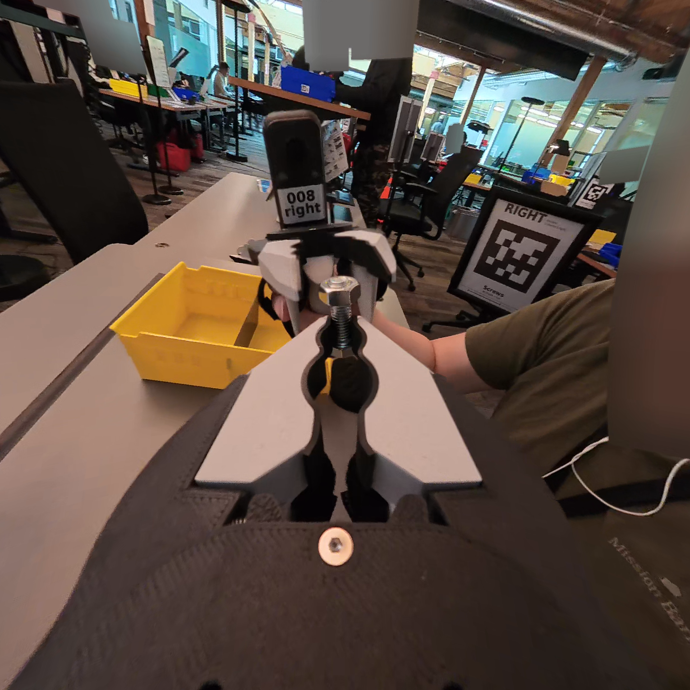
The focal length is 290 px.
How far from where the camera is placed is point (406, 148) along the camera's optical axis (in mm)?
1754

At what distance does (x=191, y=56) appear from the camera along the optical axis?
4.876m

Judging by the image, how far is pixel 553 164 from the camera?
428.7 centimetres

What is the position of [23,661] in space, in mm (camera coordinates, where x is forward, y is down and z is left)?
(219, 240, 243)

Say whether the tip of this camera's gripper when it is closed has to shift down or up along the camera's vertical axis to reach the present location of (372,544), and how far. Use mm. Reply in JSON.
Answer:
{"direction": "down", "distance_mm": 49}

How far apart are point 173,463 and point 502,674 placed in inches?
2.75

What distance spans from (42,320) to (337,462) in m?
0.545

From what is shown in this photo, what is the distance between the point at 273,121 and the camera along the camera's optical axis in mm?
211

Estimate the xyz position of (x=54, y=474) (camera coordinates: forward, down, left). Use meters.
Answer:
(0.318, 0.142, 0.320)

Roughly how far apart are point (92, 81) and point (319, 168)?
4.705 metres

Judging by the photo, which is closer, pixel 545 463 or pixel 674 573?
pixel 674 573

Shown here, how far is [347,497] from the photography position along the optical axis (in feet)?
1.202

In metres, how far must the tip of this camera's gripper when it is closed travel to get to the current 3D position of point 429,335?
1.989

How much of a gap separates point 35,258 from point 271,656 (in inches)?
104.27

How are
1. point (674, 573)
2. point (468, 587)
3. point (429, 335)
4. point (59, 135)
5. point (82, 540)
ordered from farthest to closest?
1. point (429, 335)
2. point (59, 135)
3. point (82, 540)
4. point (674, 573)
5. point (468, 587)

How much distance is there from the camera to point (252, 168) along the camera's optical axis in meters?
4.817

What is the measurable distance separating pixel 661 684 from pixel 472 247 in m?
0.811

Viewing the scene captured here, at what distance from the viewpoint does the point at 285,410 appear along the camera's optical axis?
0.082 m

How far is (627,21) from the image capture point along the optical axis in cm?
436.6

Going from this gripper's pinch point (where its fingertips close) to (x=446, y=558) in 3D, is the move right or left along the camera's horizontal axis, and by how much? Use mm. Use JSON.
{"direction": "right", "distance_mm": 18}

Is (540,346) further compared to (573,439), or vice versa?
(540,346)

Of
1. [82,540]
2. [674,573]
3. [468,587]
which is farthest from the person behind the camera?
[82,540]

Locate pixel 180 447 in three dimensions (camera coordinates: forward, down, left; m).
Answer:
(0.072, 0.026, 0.041)

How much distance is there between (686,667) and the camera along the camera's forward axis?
7.66 inches

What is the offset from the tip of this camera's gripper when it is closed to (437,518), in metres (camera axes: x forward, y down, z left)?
(-0.093, 0.050, -0.020)

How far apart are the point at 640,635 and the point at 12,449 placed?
0.618 metres
